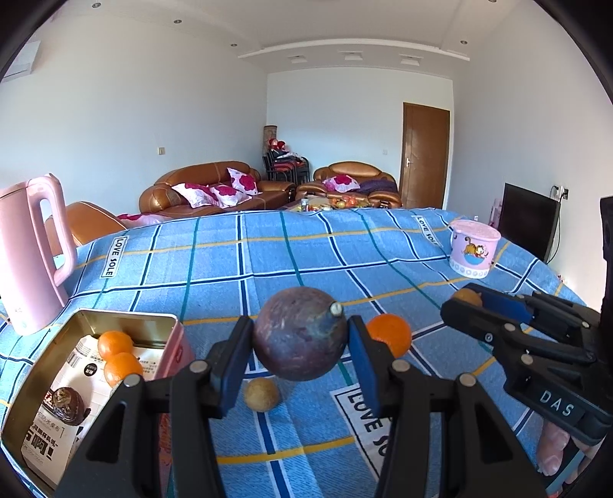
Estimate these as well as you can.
Q1. Guess how far the point at (214, 263) is from the lens.
A1. 0.334 m.

Q2. Quick one: depth of the grey stem near (336, 310)?
A2. 0.102 m.

Q3. Of the point at (299, 302) and the point at (467, 123), which one is farther from the camera?
A3. The point at (467, 123).

Q4. I'd like to know which is nearer the camera: the point at (395, 310) or the point at (485, 351).
A4. The point at (485, 351).

Q5. I'd like the distance from the camera to the point at (415, 247).
A5. 0.414 m.

Q6. The point at (415, 247) from the grey stem near (336, 310), distance?
A6. 0.378 m.

Q7. what's the real distance the point at (214, 263) to the point at (395, 310)
A7. 0.259 m.

Q8. Checking: how far is the point at (220, 245) from my camera right now?
A8. 0.362 m.

